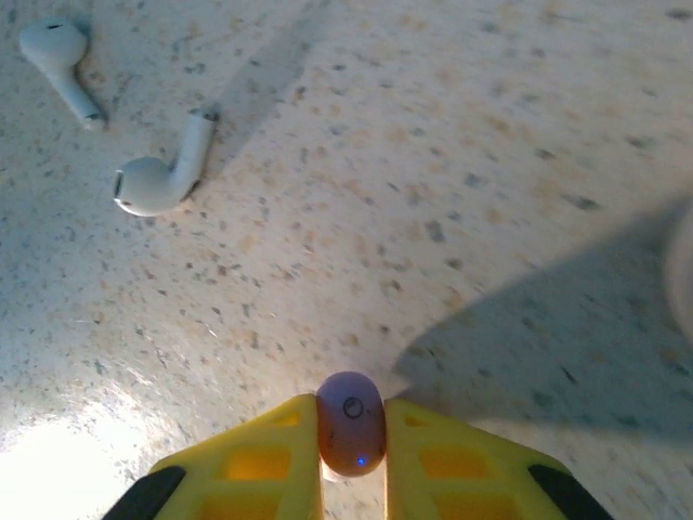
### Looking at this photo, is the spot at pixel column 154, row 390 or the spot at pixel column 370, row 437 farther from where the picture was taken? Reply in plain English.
Between the spot at pixel column 154, row 390 and the spot at pixel column 370, row 437, the more distant from the lens is the spot at pixel column 154, row 390.

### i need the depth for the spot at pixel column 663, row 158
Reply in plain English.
The spot at pixel column 663, row 158 sits 0.071 metres from the camera.

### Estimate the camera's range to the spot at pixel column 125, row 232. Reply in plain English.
The range from the camera to the spot at pixel column 125, row 232 is 0.129 metres.

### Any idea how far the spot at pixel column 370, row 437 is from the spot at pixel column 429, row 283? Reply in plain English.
The Euclidean distance from the spot at pixel column 370, row 437 to the spot at pixel column 429, row 283 measures 0.034 metres.

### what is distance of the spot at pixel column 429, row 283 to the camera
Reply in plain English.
The spot at pixel column 429, row 283 has a depth from the camera of 0.091 metres.

